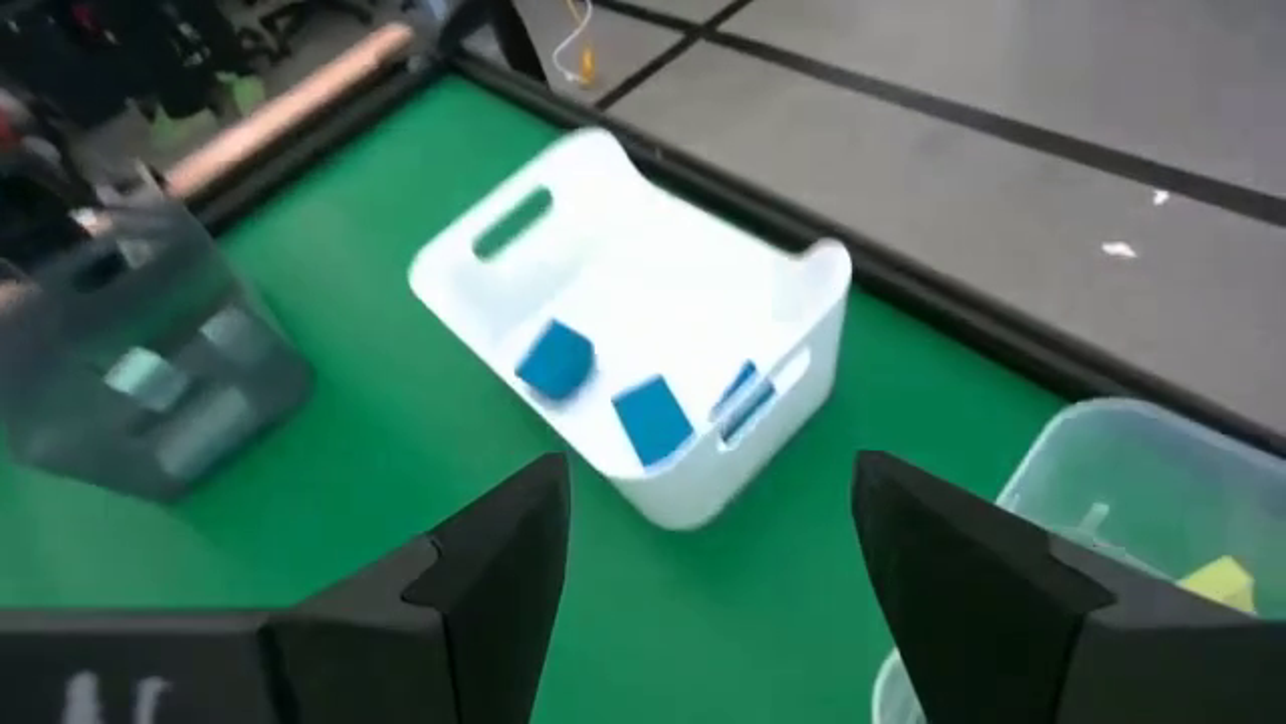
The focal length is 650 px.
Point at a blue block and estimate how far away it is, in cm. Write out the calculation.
Position in the image: (654, 421)
Edge pixels: (627, 434), (679, 408)
Apparent size = sqrt((679 - 627)**2 + (434 - 408)**2) = 58 px
Physical size ~ 2.9 cm
Distance from the camera = focal length * physical size / apparent size = 650 * 2.9 / 58 = 32.5 cm
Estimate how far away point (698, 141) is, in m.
1.827
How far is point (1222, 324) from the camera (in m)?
1.133
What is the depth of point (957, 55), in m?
1.758
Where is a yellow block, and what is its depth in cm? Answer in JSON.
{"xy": [1220, 582], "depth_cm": 21.9}
